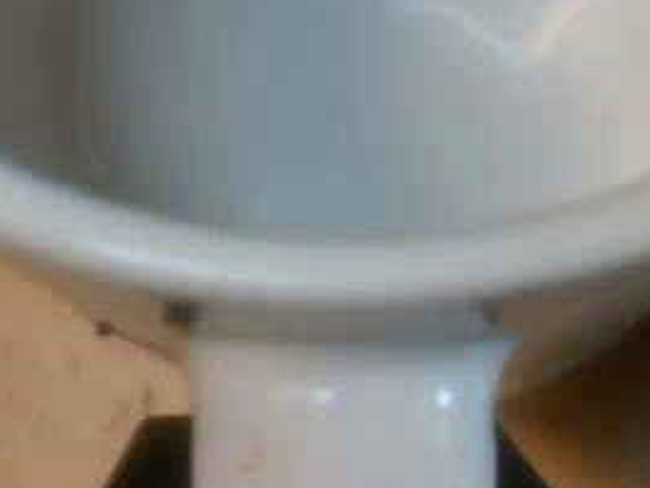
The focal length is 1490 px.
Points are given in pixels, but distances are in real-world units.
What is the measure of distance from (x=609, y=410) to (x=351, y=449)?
0.158 meters

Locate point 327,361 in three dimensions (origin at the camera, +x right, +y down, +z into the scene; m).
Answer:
(0.000, 0.007, 0.087)

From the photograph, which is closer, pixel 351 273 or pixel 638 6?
pixel 351 273

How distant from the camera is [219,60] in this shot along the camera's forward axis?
15.2cm

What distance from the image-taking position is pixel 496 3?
154 mm

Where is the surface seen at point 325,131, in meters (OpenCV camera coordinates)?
(0.000, -0.011, 0.152)

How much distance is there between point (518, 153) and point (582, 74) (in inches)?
0.42

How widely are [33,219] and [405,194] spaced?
0.273ft

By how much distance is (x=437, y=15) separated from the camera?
0.505 feet

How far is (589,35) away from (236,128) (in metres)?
0.037

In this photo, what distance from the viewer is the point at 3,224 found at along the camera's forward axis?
7.1 centimetres

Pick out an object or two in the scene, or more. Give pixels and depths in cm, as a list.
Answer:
- mug [391, 13]: 15.4 cm

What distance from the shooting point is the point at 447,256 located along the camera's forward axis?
69 mm

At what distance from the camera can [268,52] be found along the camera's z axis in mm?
153

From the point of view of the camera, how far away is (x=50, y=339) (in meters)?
0.252

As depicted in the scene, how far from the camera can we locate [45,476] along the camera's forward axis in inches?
9.60

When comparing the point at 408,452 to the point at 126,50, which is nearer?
the point at 408,452

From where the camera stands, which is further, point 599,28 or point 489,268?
point 599,28
